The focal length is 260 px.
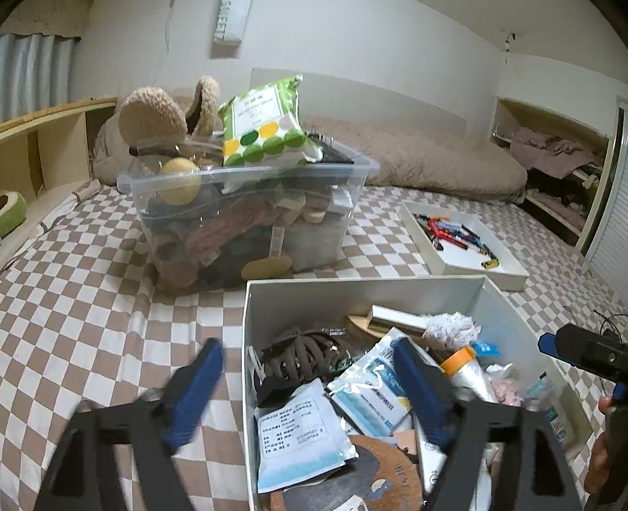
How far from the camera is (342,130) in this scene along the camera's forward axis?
908 millimetres

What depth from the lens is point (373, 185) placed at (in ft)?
2.964

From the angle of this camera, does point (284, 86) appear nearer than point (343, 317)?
No

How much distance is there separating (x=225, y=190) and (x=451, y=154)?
100.0cm

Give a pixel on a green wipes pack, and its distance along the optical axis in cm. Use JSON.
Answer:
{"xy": [262, 124], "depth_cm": 28.9}

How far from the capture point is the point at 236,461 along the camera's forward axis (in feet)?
0.590

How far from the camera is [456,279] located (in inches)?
11.30

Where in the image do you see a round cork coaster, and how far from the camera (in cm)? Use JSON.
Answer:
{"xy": [351, 492], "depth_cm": 11.0}

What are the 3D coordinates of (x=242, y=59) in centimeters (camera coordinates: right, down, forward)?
(-28.4, -81.3, 82.2)

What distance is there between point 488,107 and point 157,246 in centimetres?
176.4

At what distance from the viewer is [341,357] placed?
22.8 cm

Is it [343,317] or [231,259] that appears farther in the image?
[231,259]

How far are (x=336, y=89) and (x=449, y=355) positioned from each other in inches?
44.02

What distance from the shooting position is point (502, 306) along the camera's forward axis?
0.264 metres

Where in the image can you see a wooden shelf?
[19, 150]

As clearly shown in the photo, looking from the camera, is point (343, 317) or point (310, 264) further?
point (310, 264)

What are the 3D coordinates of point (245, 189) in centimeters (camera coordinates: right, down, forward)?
(-8.6, -8.5, 31.8)

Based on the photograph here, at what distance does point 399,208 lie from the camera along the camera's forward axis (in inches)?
29.56

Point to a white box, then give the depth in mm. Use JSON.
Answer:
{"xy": [351, 291], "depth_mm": 263}

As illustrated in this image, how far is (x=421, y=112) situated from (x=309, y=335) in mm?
1310

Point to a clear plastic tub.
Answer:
(245, 218)

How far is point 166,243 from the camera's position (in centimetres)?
31.8
